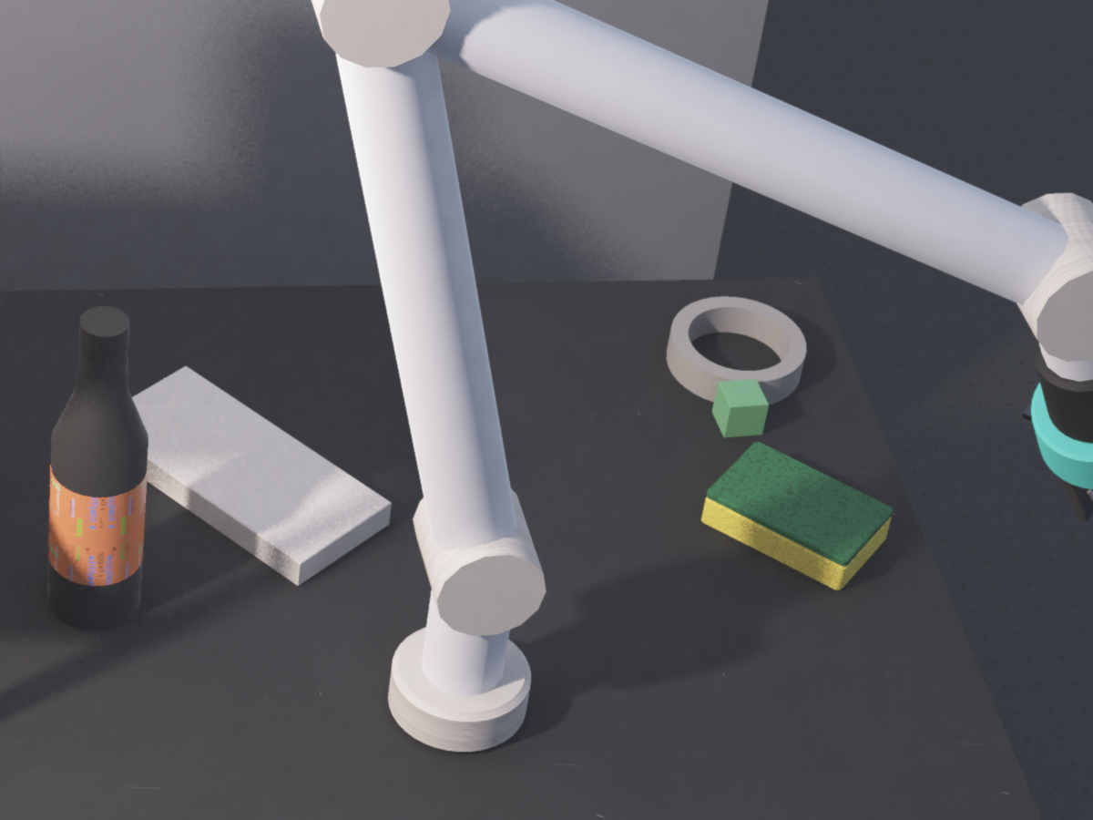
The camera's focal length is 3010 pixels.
the box at x=253, y=478 depth estimate (m) = 2.04
est. distance pixel x=518, y=97 to the box at x=253, y=478 (m) = 0.58
real distance the bottle at x=97, y=485 to the block at x=740, y=408 (m) = 0.51
depth at the bottle at x=97, y=485 (m) = 1.86
camera-to-block at x=740, y=408 distance (m) = 2.16
less depth (pixel x=268, y=436 vs pixel x=328, y=13) = pixel x=328, y=13
pixel x=45, y=273 depth (from camera) (m) = 2.53
depth at pixel x=518, y=97 (m) = 2.50
